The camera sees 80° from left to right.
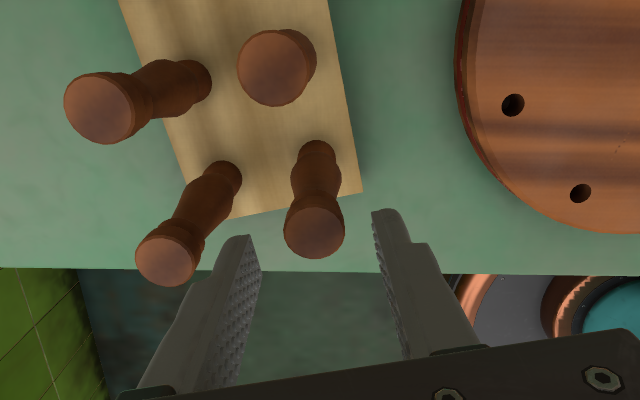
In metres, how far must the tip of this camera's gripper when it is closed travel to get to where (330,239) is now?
0.011

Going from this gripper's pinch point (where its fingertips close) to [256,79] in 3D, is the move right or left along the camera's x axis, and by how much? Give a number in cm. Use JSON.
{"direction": "left", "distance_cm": 2.0}

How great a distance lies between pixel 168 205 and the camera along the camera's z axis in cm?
30.5

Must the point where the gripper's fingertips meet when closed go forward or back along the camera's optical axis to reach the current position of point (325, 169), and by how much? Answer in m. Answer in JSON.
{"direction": "forward", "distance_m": 0.052}

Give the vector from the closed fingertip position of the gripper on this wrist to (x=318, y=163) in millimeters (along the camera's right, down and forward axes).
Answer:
(1, -37, 55)

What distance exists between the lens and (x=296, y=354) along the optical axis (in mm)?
1324

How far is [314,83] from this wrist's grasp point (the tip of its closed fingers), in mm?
129

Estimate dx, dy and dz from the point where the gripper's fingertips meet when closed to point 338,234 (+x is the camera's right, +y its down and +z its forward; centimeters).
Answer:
(1.0, -0.3, 0.8)

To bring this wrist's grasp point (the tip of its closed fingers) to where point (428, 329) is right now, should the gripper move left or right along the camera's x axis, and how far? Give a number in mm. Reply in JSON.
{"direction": "right", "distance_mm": 26}

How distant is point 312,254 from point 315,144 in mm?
102

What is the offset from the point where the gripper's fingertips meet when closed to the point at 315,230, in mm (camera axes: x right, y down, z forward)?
(0, -5, 8)

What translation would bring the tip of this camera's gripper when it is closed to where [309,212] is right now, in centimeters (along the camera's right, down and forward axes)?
(-0.2, -1.2, 0.4)

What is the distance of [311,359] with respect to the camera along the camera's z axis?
133.2 cm

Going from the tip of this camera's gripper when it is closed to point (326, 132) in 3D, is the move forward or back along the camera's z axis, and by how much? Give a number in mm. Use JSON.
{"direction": "forward", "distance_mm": 103}

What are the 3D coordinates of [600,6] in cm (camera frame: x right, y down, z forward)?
(16.3, -11.3, 22.4)

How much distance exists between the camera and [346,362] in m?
1.337

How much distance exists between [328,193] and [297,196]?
0.014 m

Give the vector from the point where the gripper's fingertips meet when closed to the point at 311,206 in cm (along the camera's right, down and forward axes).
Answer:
(-0.1, -1.5, 0.4)

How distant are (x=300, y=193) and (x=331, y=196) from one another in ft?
0.046

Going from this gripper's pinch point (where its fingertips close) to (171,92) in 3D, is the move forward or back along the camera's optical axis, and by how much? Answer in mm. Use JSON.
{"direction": "forward", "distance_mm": 30}
